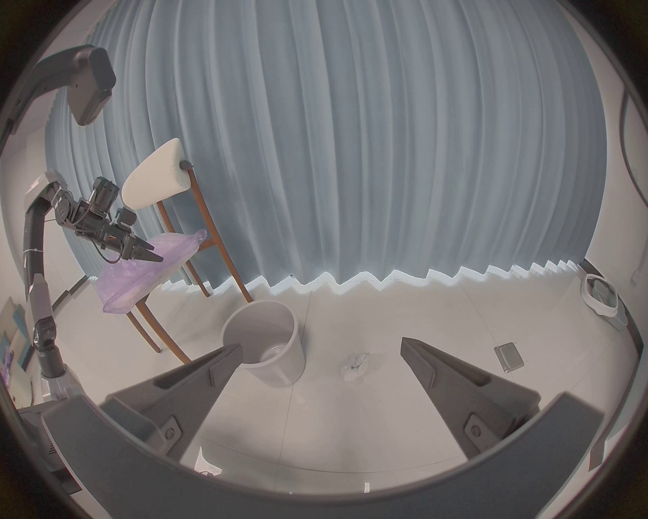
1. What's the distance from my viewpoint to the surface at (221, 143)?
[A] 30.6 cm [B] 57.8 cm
[B] 57.8 cm
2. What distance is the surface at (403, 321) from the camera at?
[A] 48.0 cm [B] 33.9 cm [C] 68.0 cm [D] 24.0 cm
[C] 68.0 cm
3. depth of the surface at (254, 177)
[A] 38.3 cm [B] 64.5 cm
[B] 64.5 cm
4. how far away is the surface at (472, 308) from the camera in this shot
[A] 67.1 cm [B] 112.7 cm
[A] 67.1 cm
